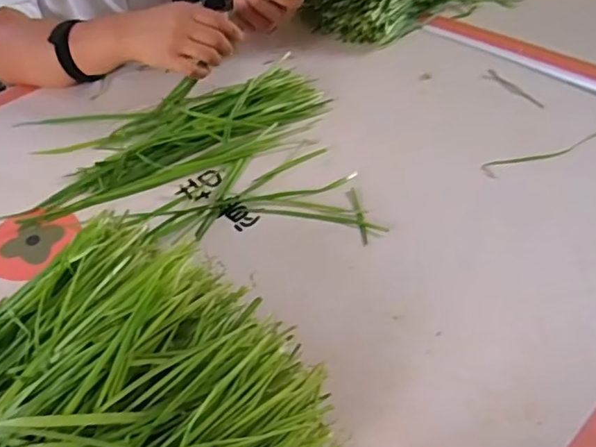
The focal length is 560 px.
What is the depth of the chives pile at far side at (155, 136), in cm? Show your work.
Opposite edges: (41, 202), (323, 110)
Actual size ≈ 33.9 cm
Size in the image = √((323 − 41)² + (202 − 110)²) = 297 px
Depth = focal length × actual size ÷ size in the image = 560 × 33.9 ÷ 297 = 63.9 cm
